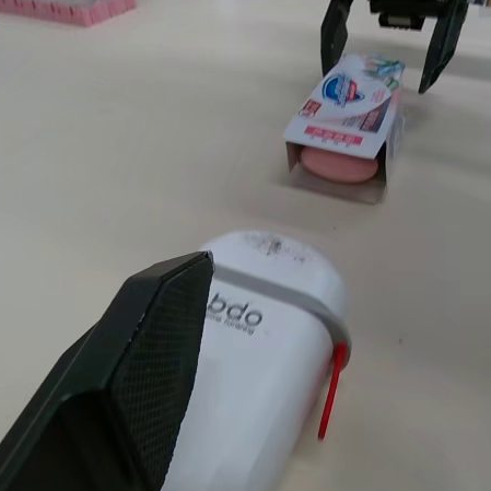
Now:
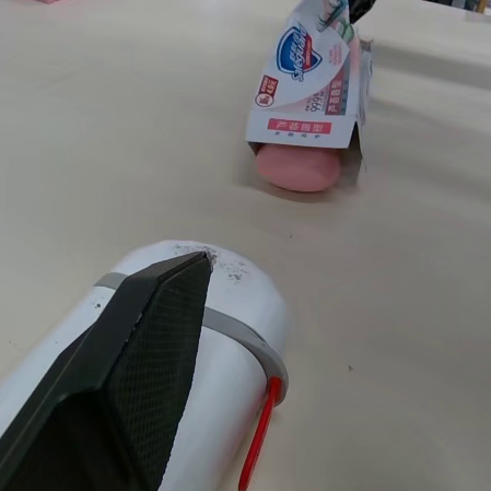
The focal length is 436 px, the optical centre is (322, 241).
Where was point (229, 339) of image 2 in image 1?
[301, 310]
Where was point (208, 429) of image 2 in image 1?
[294, 382]
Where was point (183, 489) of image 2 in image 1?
[279, 430]
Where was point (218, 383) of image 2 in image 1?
[297, 346]
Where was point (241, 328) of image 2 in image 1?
[310, 301]
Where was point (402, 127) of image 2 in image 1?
[428, 123]
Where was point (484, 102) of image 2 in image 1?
out of view
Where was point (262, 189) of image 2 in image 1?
[304, 187]
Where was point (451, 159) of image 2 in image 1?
[476, 150]
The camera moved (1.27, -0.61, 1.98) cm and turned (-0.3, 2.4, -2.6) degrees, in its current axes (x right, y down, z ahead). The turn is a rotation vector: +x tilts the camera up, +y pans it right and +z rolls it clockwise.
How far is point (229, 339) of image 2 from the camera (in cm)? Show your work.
Match in image 1: (301, 310)
Lens distortion: small
With the camera's turn undone = (301, 310) rotated by (0.3, -2.4, 2.6) degrees = (280, 306)
Shift in x = 280 − 229 = 51 px
Pixels from centre = 280 − 322 = -42 px
Depth = (focal length × move right − pixels from centre × move ahead) / shift = (436 × 1.27 − (-42) × 1.98) / 51 = (553.72 − (-83.16)) / 51 = 636.88 / 51 = 12.5 cm
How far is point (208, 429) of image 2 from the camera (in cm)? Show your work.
Match in image 1: (294, 382)
Lens distortion: small
With the camera's turn undone = (294, 382) rotated by (0.3, -2.4, 2.6) degrees = (269, 378)
Shift in x = 269 − 208 = 61 px
Pixels from centre = 269 − 322 = -53 px
Depth = (focal length × move right − pixels from centre × move ahead) / shift = (436 × 1.27 − (-53) × 1.98) / 61 = (553.72 − (-104.94)) / 61 = 658.66 / 61 = 10.8 cm
